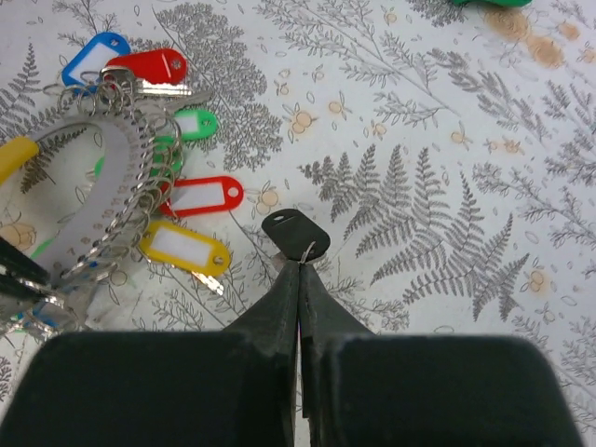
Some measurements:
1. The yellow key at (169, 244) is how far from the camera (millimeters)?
~192 millimeters
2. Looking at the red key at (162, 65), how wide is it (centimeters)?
~1.8 centimeters
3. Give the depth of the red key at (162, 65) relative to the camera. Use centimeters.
~22.3 centimeters
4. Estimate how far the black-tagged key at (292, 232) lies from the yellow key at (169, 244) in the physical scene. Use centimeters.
~6.9 centimeters
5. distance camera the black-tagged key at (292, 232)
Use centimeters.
~17.4 centimeters
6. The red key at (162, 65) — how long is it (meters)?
~0.046 meters
